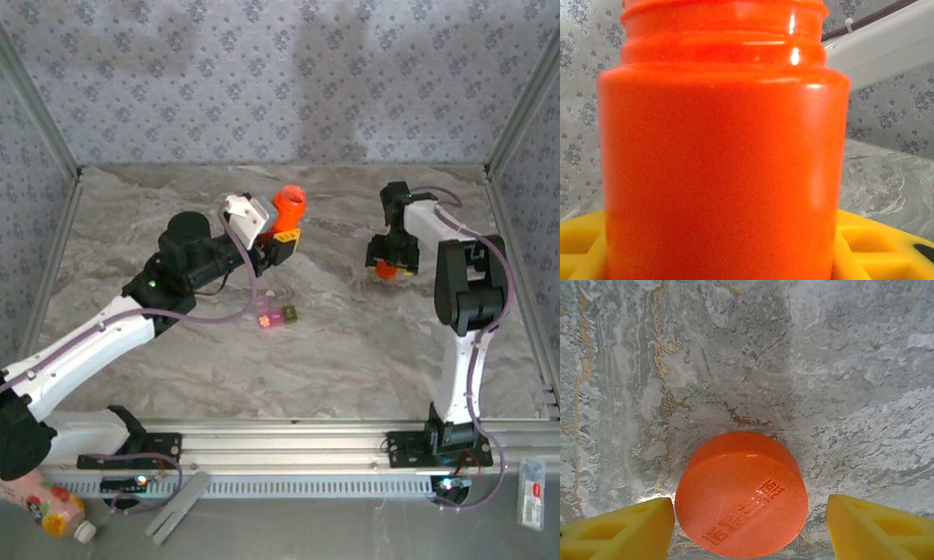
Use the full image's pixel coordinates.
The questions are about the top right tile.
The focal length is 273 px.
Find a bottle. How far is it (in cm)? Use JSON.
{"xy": [722, 155], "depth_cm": 4.7}
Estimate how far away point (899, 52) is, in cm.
23.6
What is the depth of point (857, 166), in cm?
57.1
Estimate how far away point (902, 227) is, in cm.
44.2
